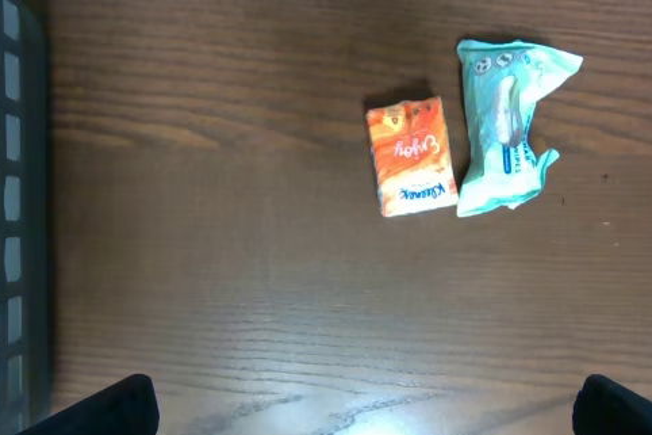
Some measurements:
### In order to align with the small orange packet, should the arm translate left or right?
Right.

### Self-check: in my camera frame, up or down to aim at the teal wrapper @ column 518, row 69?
Up from the camera's view.

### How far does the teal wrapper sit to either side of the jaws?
3.9 inches right or so.

